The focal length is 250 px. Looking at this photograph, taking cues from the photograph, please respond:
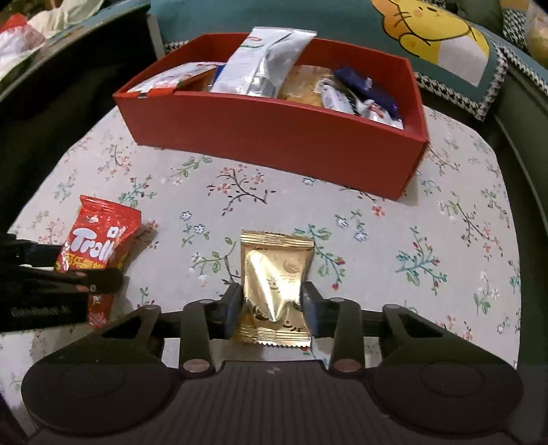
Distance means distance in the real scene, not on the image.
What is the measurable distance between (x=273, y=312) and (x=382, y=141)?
0.133 meters

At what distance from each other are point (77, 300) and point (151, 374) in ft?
0.294

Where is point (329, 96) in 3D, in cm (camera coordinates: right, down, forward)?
(5.1, -12.3, 20.8)

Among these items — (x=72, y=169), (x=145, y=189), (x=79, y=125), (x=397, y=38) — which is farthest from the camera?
(x=79, y=125)

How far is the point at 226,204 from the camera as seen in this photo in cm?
20.7

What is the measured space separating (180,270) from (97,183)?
0.157 meters

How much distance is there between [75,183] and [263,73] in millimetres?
246

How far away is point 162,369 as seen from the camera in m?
0.050

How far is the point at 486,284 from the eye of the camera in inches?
6.36

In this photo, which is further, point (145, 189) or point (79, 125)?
point (79, 125)

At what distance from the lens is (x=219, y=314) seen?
101mm

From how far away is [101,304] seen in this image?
0.153 m

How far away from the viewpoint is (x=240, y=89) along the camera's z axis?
19.3 centimetres

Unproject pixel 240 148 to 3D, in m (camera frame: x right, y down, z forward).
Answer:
(-0.028, -0.072, 0.214)

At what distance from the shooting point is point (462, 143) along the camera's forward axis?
0.255 meters

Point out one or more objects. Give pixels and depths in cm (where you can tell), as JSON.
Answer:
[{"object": "yellow cartoon animal", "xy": [435, 38]}, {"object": "gold foil packet", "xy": [276, 284], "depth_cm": 14.7}, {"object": "yellowish wrapped cake", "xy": [305, 86], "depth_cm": 23.0}, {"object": "tall silver-white pouch", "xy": [264, 58], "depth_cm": 19.3}, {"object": "open red cardboard box", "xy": [274, 137], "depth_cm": 19.1}]

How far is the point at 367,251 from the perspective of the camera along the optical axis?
0.598ft

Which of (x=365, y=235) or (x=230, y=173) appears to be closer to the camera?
(x=365, y=235)
